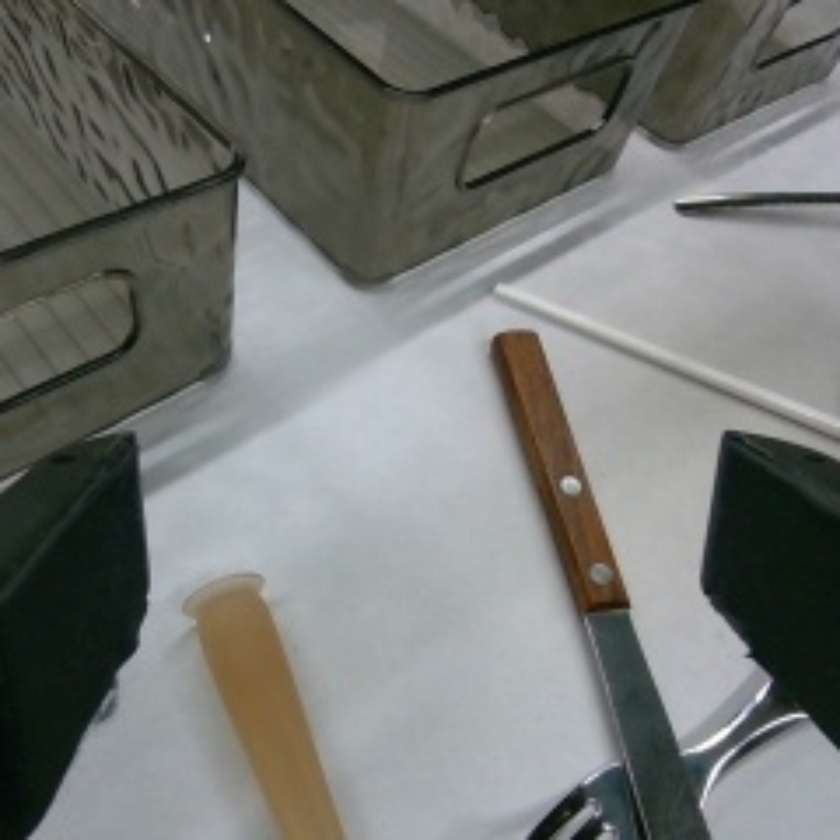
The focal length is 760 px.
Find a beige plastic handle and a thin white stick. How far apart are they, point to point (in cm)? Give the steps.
Beige plastic handle: at (225, 603), depth: about 19.0 cm
Thin white stick: at (694, 372), depth: about 26.8 cm
Gap across the image: about 16.4 cm
Depth gap = 26.8 - 19.0 = 7.8 cm
Distance = sqrt(gap across the image^2 + depth gap^2) = sqrt(16.4^2 + 7.8^2) = 18.2 cm
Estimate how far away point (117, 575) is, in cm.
8.8
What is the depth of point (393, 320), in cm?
26.3
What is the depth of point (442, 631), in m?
0.201
